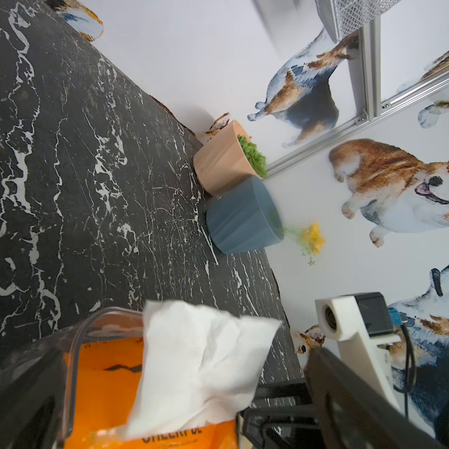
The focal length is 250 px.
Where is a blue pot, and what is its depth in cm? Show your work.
Position in the image: (241, 216)
Edge pixels: (229, 191), (255, 249)
Apparent span = √((255 - 229)² + (249 - 191)²) = 64 px
True span ≈ 11.8 cm
Depth = focal length · true span / apparent span = 250 · 11.8 / 64 = 46.1 cm
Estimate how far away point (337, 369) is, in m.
0.083
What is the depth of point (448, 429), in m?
0.535
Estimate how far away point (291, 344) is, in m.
0.675
